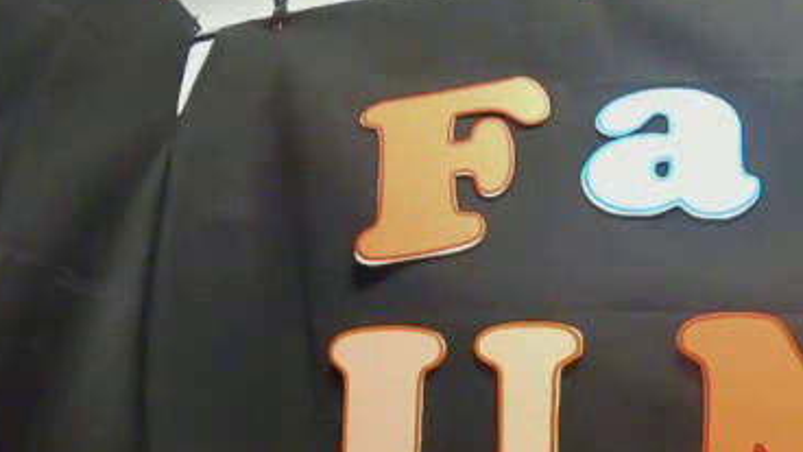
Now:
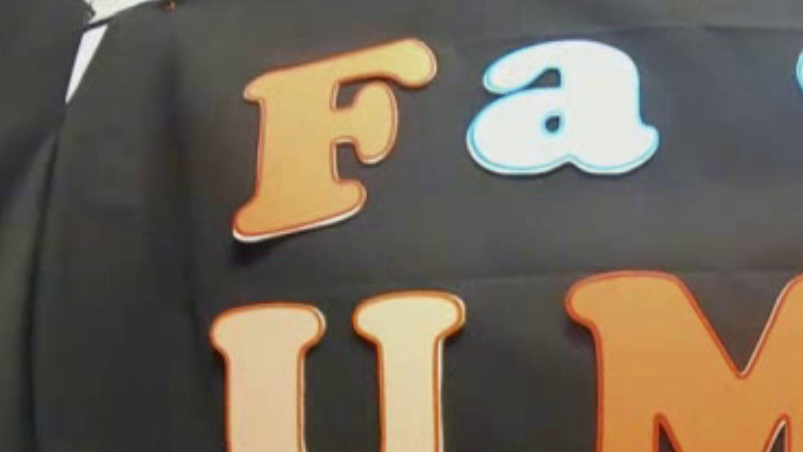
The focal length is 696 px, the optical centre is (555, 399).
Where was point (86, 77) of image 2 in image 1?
[196, 90]
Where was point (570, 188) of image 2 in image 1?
[678, 231]
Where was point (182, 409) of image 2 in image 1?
[295, 420]
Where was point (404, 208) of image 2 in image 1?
[521, 241]
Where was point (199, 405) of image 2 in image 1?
[314, 417]
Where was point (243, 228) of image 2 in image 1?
[365, 252]
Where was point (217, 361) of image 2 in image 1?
[334, 377]
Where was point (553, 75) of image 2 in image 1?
[660, 121]
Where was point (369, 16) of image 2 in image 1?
[480, 51]
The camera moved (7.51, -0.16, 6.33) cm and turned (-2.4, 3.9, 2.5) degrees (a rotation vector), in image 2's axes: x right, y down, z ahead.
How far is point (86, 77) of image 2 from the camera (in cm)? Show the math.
Match in image 1: (196, 90)
Lens distortion: too large to triangulate
Depth by eye ≈ 89.9 cm
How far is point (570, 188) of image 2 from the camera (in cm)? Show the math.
Match in image 1: (678, 231)
Lens distortion: too large to triangulate
Depth by eye ≈ 83.9 cm
